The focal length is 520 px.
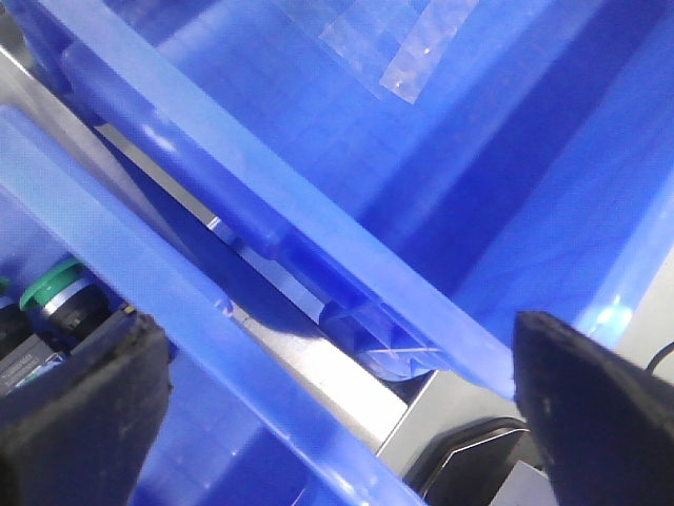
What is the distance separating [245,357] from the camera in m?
0.159

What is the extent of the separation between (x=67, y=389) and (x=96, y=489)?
19 mm

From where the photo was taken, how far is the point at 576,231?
0.253 m

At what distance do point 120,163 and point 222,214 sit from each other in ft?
0.520

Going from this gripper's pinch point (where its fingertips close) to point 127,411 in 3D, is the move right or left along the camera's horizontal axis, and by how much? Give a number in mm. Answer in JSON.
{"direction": "left", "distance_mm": 38}

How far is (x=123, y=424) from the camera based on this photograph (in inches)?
3.74

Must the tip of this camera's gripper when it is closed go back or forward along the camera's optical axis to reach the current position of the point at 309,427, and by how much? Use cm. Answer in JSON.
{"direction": "forward", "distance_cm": 4.0}

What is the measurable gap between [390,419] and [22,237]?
23.4cm

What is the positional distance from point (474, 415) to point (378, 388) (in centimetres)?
85.0

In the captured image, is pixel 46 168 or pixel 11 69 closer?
pixel 46 168

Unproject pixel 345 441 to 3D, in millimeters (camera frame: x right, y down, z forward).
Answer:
(2, 63, 158)

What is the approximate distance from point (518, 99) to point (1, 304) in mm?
369

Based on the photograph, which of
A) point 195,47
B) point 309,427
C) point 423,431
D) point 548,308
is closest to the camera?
point 309,427

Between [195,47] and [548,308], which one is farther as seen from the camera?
[195,47]

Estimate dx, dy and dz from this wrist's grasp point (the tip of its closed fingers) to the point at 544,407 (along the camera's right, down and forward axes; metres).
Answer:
(0.041, 0.001, -0.014)

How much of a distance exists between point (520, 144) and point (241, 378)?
30.9cm

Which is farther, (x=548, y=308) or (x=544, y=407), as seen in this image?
(x=548, y=308)

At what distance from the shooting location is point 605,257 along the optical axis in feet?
0.674

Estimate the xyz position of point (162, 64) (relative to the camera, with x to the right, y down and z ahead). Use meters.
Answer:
(-0.060, -0.057, 0.179)

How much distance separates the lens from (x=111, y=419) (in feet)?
0.296

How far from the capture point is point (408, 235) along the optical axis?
1.174ft

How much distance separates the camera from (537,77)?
1.359 ft

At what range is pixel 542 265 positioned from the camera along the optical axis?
0.840ft

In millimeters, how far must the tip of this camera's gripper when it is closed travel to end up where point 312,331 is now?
197

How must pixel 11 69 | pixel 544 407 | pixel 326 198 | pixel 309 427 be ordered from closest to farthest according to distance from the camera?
pixel 544 407
pixel 309 427
pixel 326 198
pixel 11 69

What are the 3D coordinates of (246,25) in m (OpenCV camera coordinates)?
(-0.065, -0.148, 0.376)

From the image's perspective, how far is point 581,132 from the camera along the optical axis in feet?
1.290
